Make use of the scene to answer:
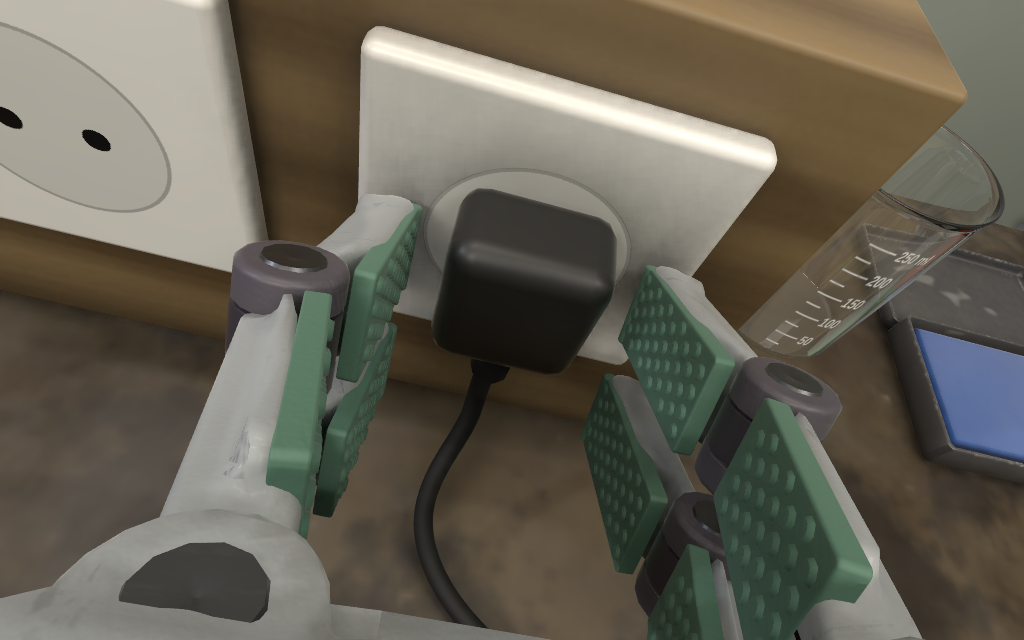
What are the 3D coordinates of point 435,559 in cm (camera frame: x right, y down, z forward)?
(-2.3, 7.3, 18.0)

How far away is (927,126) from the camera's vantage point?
0.114 meters

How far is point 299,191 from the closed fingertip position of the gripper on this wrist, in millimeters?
72

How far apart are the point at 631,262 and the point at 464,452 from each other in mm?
108

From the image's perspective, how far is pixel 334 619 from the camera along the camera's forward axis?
0.133 ft

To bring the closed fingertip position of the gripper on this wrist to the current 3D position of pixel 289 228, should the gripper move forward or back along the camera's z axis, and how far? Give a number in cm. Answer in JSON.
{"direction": "forward", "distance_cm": 3.4}

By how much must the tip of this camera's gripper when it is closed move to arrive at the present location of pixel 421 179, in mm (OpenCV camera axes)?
(-19, -41, 1)

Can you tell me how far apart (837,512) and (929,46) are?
103 millimetres

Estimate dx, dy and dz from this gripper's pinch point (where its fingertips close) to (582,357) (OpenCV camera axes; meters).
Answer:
(0.024, 0.003, 0.067)

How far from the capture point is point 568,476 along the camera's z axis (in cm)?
22.1

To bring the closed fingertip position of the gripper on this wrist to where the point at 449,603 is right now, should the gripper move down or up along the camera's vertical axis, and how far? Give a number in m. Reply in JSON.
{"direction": "down", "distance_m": 0.076}

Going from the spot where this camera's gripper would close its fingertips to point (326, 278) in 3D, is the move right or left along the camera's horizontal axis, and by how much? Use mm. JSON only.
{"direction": "left", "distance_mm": 25}

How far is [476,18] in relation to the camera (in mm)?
108

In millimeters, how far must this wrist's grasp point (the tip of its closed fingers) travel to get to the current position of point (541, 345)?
9

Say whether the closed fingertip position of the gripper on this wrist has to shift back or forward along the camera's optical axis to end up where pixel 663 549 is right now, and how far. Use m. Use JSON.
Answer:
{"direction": "back", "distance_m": 0.022}

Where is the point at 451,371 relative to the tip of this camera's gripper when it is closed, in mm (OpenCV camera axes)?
(-22, 9, 86)

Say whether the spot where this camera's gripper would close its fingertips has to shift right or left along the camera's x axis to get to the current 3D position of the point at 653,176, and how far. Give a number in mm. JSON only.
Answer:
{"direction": "right", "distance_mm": 30}

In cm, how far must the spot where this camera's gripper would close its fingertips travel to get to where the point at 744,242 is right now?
6.6

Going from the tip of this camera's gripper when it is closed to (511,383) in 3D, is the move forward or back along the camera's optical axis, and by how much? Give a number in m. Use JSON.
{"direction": "forward", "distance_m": 0.087}

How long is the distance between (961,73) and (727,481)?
2.985ft
